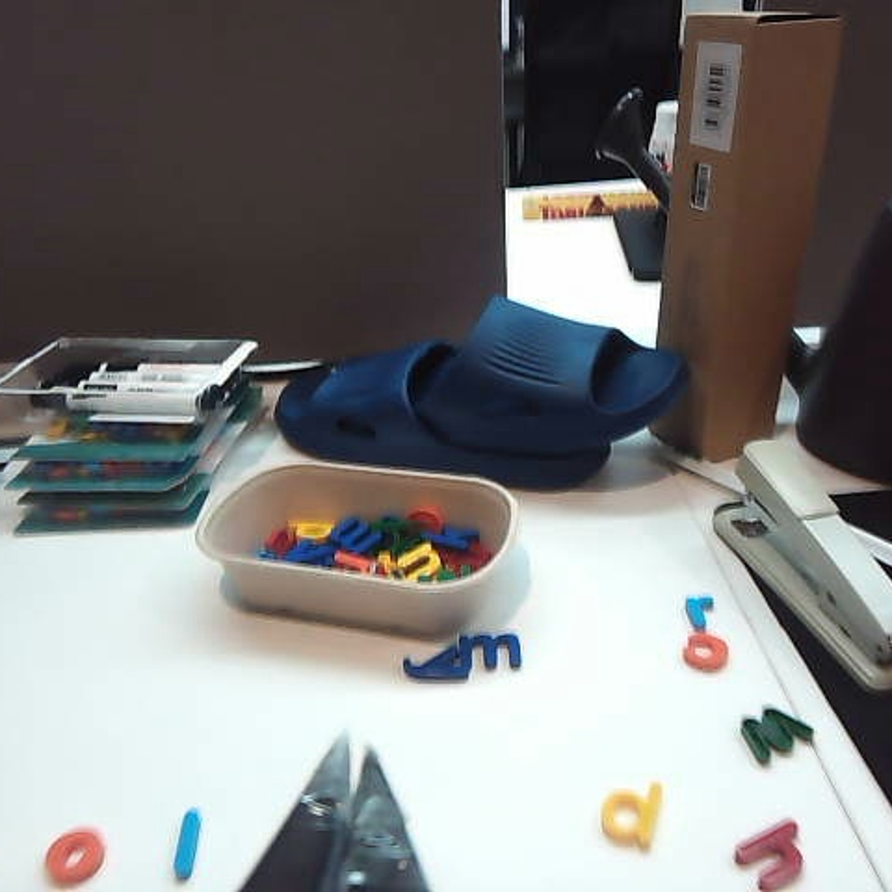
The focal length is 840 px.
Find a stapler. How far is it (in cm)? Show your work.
Pixel: (788, 534)
Edges: (784, 602), (862, 545)
Span in the image = sqrt((862 - 784)**2 + (602 - 545)**2) = 97 px
Real span ~ 5.3 cm
Depth = focal length * real span / span in the image = 840 * 5.3 / 97 = 45.9 cm
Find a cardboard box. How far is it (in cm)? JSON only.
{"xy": [760, 69], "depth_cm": 49.3}
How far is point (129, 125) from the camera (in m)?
0.67
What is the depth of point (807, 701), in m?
0.42
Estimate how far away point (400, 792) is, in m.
0.39
